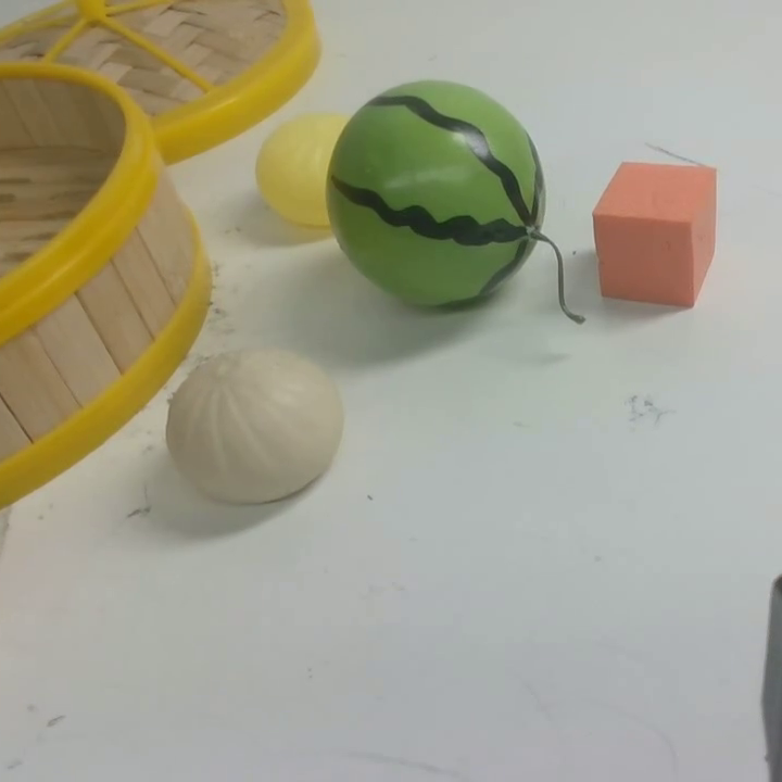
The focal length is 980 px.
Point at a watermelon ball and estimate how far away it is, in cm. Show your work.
Location: (434, 180)
Opposite edges: (405, 85), (465, 302)
Size in the image = √((465 - 405)² + (302 - 85)²) = 225 px
True size ≈ 7.5 cm
Depth = focal length · true size / size in the image = 980 · 7.5 / 225 = 32.7 cm
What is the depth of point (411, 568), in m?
0.287
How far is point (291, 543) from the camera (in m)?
0.300
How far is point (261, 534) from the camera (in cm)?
30.4
